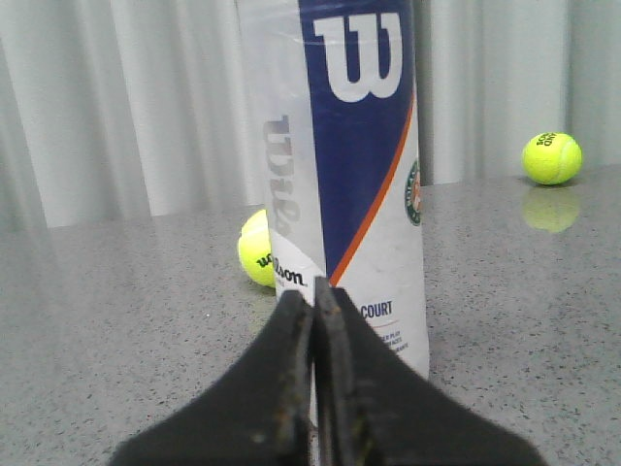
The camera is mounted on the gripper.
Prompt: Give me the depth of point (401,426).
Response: 6 cm.

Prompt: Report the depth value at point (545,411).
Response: 24 cm.

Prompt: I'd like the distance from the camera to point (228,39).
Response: 61 cm.

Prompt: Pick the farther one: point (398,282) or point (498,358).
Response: Point (498,358).

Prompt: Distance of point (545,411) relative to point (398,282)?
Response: 11 cm.

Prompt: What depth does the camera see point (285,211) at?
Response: 20 cm.

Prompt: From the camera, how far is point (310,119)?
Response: 19 cm.

